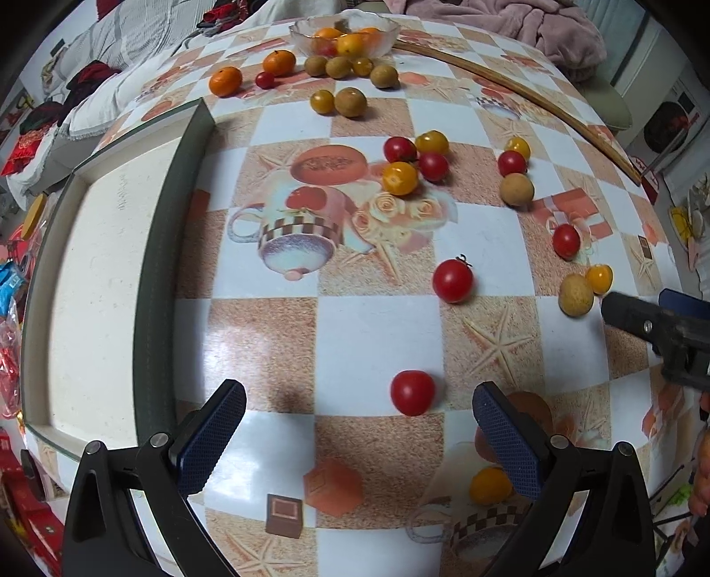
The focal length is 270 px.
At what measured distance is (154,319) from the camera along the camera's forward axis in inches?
4.90

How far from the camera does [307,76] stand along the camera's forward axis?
217 mm

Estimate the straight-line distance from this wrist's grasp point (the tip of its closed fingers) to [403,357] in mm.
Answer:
25

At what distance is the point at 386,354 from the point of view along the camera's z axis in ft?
0.45

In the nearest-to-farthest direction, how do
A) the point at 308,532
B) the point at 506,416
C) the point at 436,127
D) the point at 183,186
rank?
the point at 506,416
the point at 308,532
the point at 183,186
the point at 436,127

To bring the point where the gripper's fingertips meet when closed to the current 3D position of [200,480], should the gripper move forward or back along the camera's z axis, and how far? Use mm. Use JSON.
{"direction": "back", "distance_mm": 69}

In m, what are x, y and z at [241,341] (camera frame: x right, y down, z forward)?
(-0.064, 0.021, 0.141)

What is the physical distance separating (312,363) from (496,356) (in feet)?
0.33

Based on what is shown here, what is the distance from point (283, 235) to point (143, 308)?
0.307 feet

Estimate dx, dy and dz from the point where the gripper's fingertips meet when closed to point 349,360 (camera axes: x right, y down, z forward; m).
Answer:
(-0.004, -0.006, 0.007)

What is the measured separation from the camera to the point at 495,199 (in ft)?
0.54

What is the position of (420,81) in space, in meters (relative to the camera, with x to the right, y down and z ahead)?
(0.066, -0.231, 0.210)

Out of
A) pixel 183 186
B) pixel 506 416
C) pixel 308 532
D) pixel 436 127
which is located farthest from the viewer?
pixel 436 127

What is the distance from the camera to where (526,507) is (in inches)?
4.16

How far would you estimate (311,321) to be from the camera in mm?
143

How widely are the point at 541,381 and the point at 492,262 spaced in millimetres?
78

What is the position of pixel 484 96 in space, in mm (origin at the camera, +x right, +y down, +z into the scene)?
(134, -219, 206)

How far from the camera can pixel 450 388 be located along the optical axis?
0.13m

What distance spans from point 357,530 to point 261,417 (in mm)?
81

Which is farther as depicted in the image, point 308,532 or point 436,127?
point 436,127

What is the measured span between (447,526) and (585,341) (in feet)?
0.47

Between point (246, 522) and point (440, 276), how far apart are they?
0.17 meters

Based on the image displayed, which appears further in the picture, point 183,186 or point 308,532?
point 183,186

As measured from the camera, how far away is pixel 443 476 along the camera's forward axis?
11.7 centimetres

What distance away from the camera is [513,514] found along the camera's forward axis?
0.343 ft

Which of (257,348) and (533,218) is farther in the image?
(533,218)

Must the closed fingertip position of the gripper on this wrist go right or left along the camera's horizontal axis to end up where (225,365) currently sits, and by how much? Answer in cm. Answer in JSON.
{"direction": "left", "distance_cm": 7.3}
